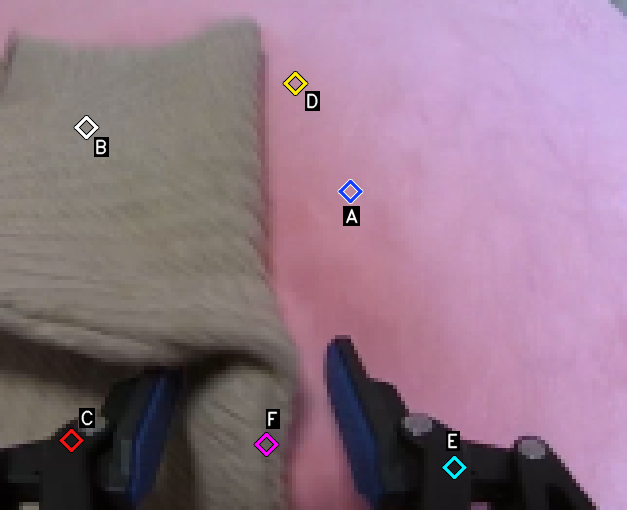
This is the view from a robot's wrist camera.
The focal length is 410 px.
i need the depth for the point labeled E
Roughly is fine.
3 inches
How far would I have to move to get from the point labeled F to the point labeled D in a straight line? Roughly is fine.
7 inches
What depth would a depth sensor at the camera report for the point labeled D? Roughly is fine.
7 inches
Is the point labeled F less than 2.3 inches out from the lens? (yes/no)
no
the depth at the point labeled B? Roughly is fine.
7 inches
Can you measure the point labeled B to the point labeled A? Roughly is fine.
5 inches
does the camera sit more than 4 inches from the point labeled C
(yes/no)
no
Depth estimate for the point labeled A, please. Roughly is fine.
6 inches
